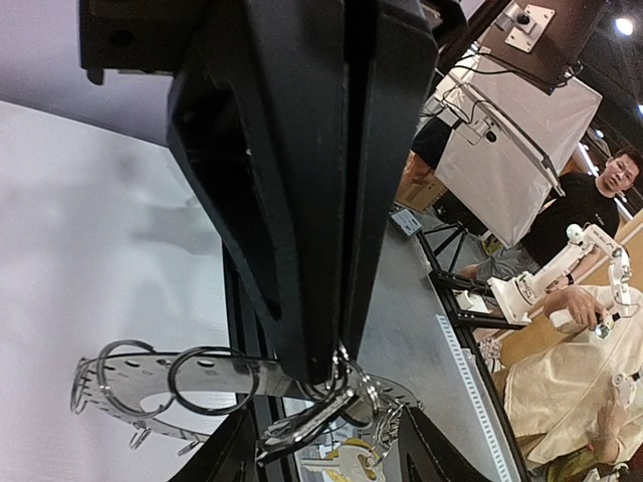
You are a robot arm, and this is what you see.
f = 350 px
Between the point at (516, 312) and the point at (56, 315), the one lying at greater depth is the point at (516, 312).
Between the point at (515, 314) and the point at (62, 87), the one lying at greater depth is the point at (515, 314).
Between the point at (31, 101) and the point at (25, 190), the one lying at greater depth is the point at (31, 101).
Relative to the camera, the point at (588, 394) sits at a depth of 58.9 cm.
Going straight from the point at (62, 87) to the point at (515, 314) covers 118.8 cm.
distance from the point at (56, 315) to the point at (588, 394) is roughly 101.9 cm
